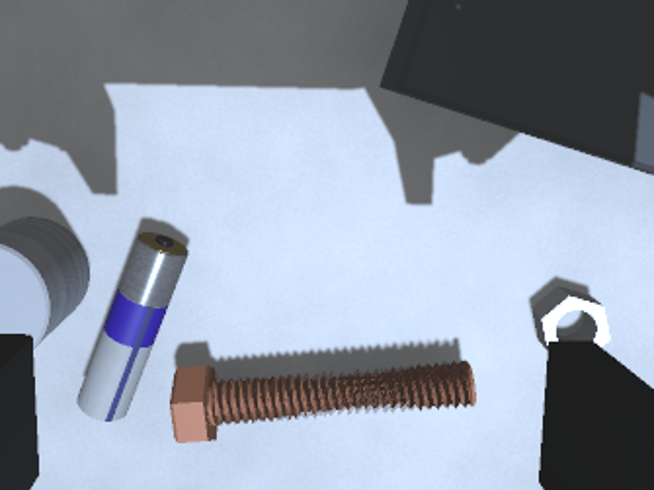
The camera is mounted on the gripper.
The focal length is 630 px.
Taking depth into account, the cylinder at (6, 284) and the bolt at (297, 397) are 7.8 centimeters apart.
Point (334, 0) lies at roughly 15.7 centimeters from the camera.
Straight-line distance, point (223, 178) to the battery at (131, 326): 4.5 centimeters.
The depth of the bolt at (297, 397) is 17.1 centimeters.
